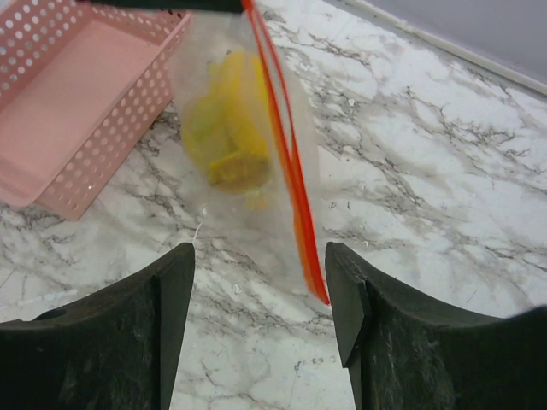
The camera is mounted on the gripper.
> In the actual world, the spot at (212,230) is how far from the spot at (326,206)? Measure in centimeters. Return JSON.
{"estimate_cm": 13.5}
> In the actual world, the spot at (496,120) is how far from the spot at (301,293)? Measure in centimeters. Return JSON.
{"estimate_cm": 34.3}
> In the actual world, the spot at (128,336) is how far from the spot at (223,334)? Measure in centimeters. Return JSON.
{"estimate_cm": 28.5}
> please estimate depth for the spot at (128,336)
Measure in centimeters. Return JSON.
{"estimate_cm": 8.0}
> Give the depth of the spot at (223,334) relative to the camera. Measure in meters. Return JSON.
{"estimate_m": 0.345}
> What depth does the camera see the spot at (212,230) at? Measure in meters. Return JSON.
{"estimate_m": 0.386}
